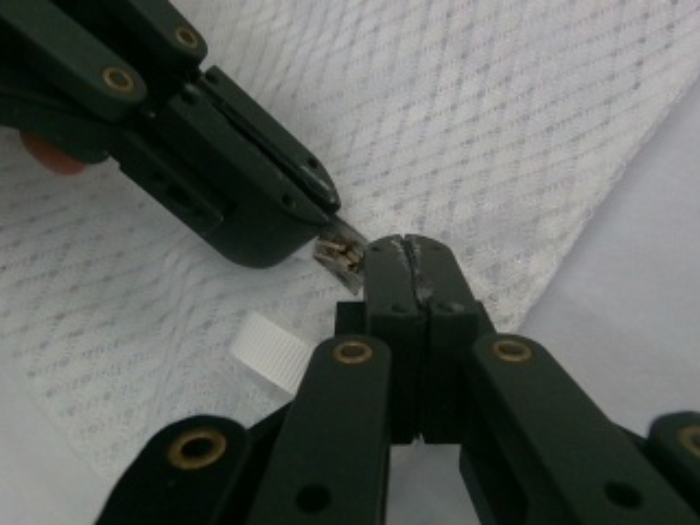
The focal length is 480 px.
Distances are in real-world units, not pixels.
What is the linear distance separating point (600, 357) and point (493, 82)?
78 mm

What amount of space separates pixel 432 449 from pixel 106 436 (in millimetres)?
79

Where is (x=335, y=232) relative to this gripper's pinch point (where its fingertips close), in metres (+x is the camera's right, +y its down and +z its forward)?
(-0.018, -0.014, 0.007)

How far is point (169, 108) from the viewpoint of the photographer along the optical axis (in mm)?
92

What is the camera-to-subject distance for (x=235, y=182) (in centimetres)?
9.7

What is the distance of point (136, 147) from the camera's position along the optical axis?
9.2 centimetres

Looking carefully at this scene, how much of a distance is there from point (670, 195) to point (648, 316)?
0.03 metres

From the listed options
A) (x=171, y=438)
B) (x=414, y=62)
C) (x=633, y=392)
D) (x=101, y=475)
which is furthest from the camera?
(x=414, y=62)

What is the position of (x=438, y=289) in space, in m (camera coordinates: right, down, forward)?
(0.015, 0.004, 0.077)

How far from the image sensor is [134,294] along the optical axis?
0.429 ft

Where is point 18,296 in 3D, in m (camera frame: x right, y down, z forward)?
(-0.093, 0.010, 0.138)

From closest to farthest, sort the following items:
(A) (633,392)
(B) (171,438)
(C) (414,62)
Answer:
1. (B) (171,438)
2. (A) (633,392)
3. (C) (414,62)

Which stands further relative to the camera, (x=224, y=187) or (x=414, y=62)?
(x=414, y=62)

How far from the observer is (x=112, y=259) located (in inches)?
5.36

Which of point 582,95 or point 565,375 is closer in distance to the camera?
point 565,375

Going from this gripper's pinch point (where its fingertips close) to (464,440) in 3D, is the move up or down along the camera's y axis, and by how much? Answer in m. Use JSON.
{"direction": "down", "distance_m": 0.022}

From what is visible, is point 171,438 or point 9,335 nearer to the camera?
point 171,438

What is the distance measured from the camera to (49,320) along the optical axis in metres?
0.13

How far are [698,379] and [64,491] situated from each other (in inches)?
5.71

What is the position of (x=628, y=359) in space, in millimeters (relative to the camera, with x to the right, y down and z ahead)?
(59, 21, 97)

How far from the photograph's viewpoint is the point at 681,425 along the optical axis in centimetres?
5.4

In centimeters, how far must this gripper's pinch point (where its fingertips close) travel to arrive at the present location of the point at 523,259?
2.7

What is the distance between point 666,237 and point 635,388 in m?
0.04

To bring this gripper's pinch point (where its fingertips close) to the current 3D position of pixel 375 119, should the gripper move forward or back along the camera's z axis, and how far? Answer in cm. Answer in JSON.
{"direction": "forward", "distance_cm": 2.2}

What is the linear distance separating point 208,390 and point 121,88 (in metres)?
0.07

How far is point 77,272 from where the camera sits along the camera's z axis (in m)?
0.14

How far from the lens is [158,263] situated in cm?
13.2
